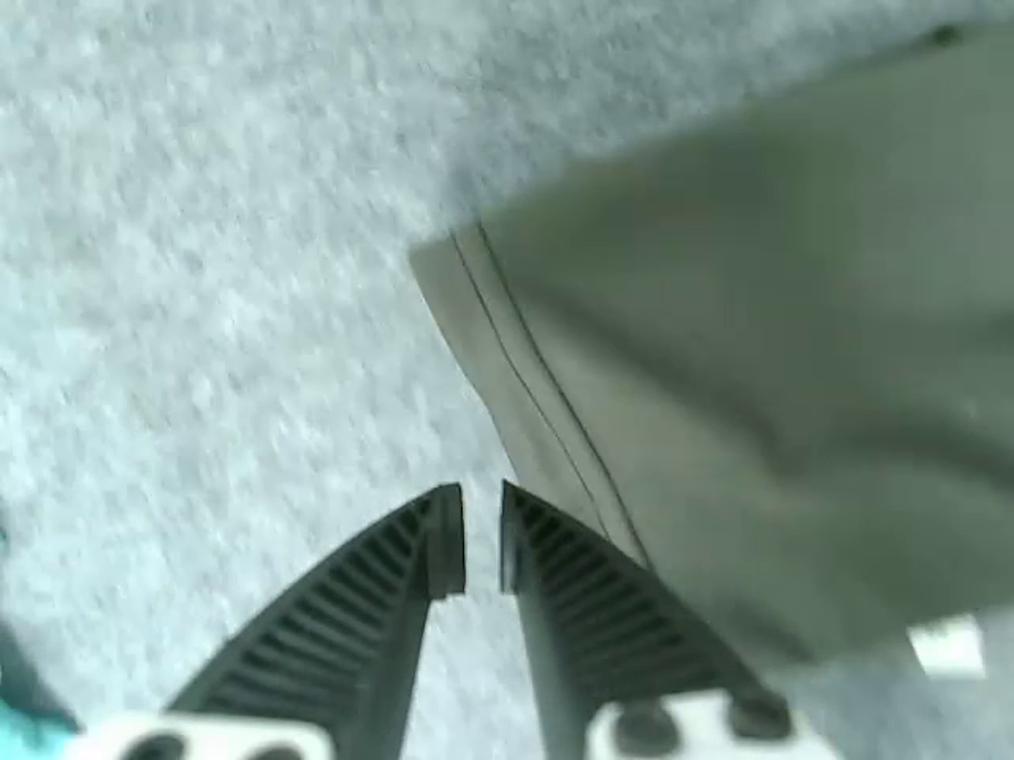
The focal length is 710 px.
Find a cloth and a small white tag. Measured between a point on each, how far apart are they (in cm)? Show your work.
Cloth: at (731, 341), depth ≈ 19.2 cm
Small white tag: at (948, 645), depth ≈ 22.7 cm
Difference across the image ≈ 12.4 cm
Depth difference = 22.7 − 19.2 = 3.5 cm
Total distance = √(difference across the image² + depth difference²) = √(12.4² + 3.5²) = 12.9 cm
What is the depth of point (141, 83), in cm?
19.7
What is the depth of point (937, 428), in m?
0.190
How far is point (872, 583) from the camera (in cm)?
20.5
